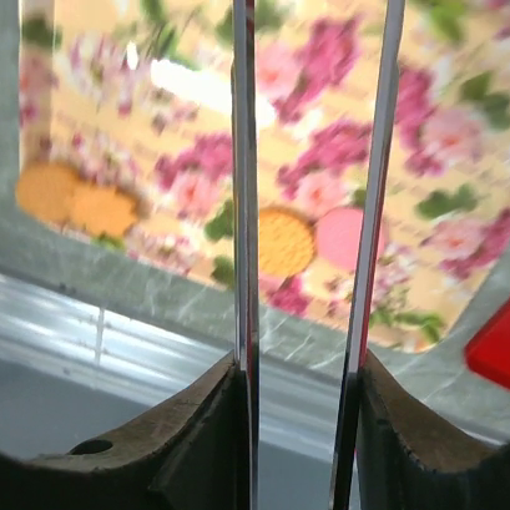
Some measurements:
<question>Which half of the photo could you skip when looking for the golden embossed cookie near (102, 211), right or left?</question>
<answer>right</answer>
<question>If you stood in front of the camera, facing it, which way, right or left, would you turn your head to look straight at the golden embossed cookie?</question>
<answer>right</answer>
